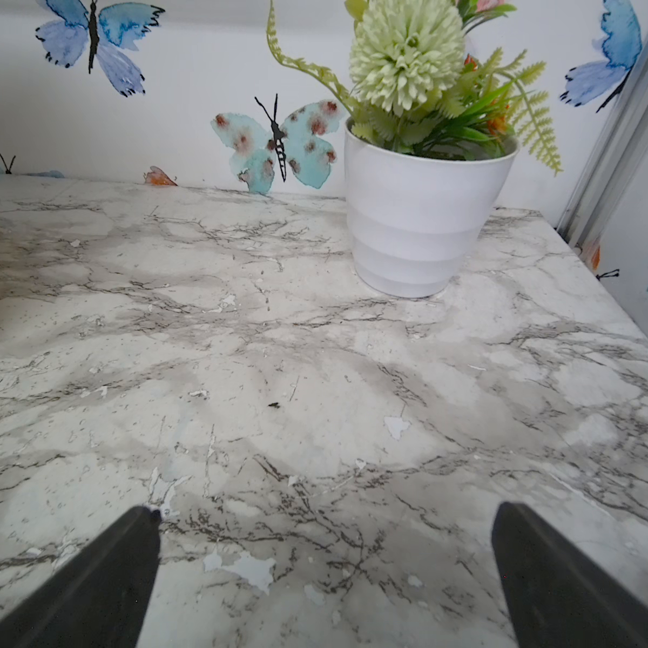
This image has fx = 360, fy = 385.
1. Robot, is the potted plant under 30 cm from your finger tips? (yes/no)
Yes.
